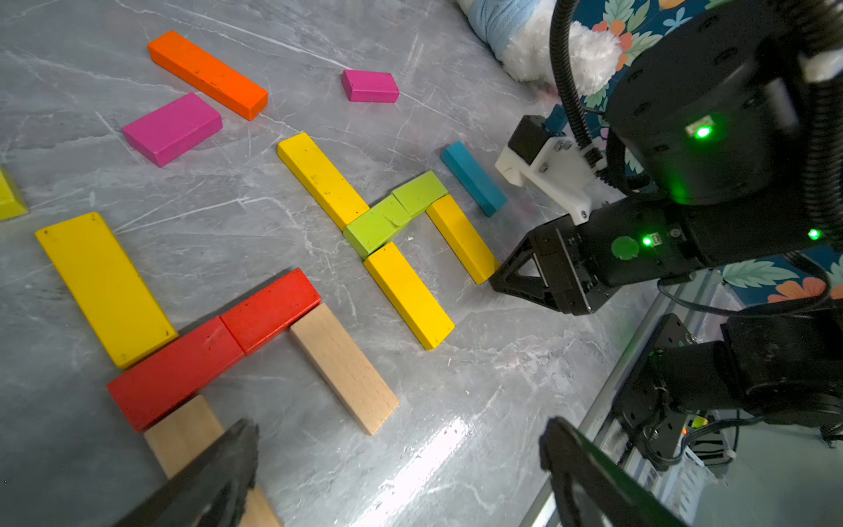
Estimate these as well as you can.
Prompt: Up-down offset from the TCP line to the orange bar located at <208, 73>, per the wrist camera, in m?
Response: Up 0.112 metres.

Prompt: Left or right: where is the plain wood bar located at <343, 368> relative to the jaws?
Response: Left.

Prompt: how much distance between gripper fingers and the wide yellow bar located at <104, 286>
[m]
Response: 0.197 metres.

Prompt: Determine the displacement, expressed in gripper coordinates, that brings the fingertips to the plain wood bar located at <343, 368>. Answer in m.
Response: Left 0.045 metres, down 0.067 metres, forward 0.093 metres.

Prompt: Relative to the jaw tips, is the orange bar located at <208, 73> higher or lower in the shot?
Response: Higher.

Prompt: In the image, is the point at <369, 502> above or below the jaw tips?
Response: Below.

